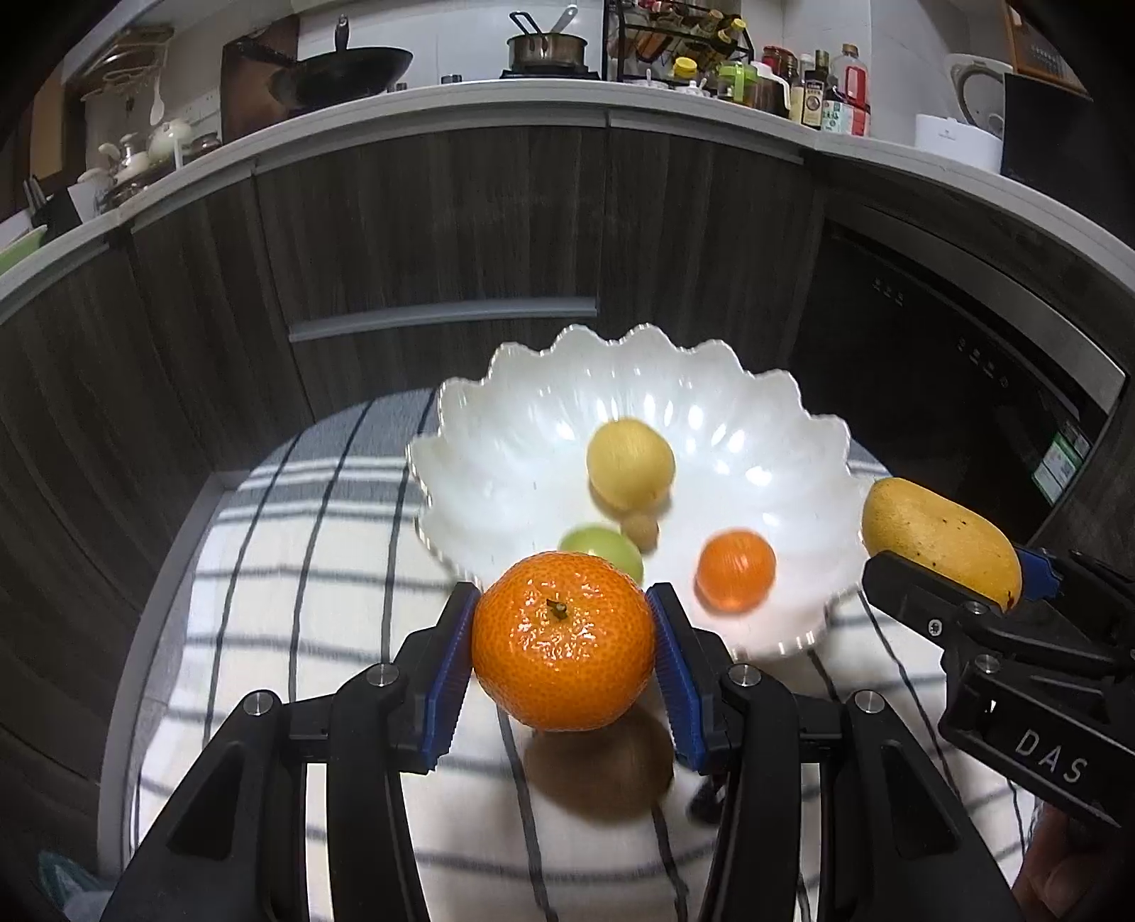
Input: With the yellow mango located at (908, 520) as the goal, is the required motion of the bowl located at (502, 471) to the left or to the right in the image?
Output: Right
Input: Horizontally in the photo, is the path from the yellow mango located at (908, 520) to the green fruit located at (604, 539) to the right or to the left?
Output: Left
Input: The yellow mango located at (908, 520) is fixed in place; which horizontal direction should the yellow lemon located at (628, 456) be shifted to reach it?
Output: Right
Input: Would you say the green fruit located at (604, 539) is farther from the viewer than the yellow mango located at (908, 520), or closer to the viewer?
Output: Farther
